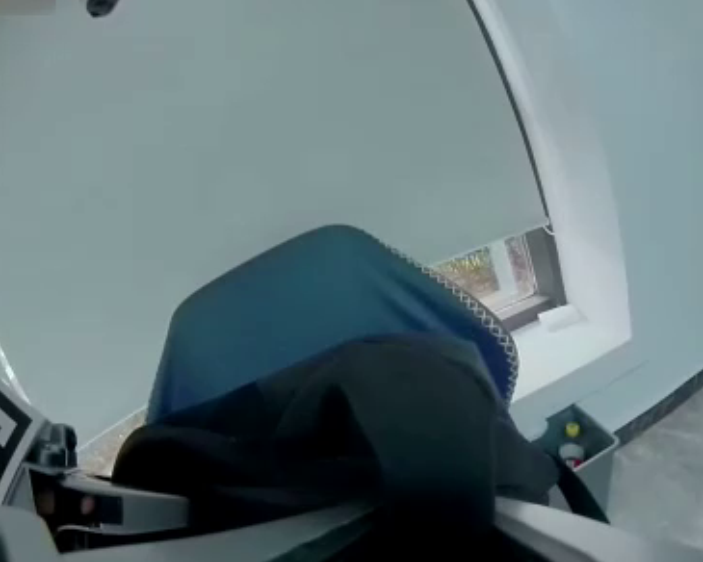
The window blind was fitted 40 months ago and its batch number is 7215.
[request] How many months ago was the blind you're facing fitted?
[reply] 40 months ago
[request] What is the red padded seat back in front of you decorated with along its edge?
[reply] It's blue, with pale zigzag stitching.
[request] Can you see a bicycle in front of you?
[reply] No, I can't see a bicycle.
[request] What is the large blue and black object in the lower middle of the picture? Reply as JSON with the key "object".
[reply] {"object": "chair"}
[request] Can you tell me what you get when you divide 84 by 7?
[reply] 12
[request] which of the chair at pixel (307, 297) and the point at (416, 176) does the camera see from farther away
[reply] the point at (416, 176)
